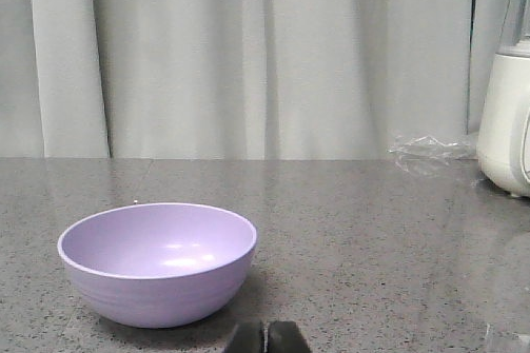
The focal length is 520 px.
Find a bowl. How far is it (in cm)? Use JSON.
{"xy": [156, 265], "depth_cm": 41.1}
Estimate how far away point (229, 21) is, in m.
0.759
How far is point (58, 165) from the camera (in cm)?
75.0
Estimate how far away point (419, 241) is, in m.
0.517
